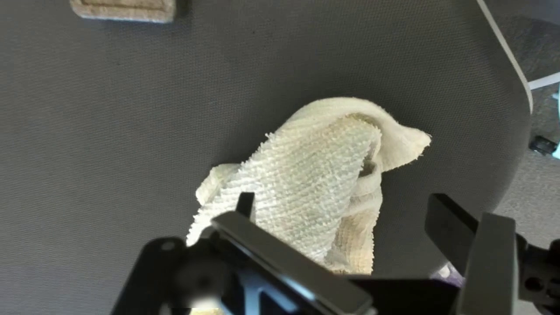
the dark chair seat at [131, 131] to the spot at [275, 106] dist (cm) = 9.5
distance from the spot at [37, 195] to the spot at [516, 120] (cm) = 33.7
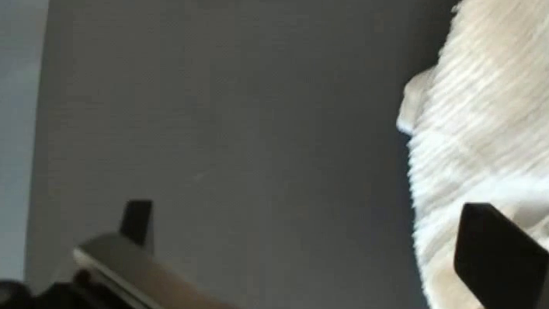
the cream cloth at [524, 93] to the spot at [12, 45] dist (cm) = 31.0
distance from the spot at [269, 171] to the spot at [383, 116] (cm) = 8.2
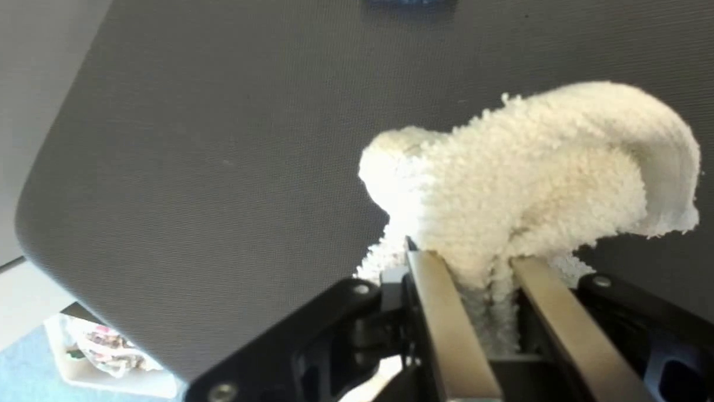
the cream clothing at [543, 162] to the white bin at [113, 380] dist (cm) = 154.6
distance from the spot at [606, 384] to the spot at [321, 19] (cm) = 21.9
